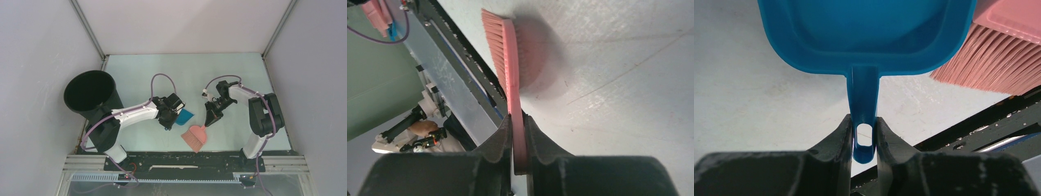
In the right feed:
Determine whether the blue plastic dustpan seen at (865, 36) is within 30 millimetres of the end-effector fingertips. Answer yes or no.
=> no
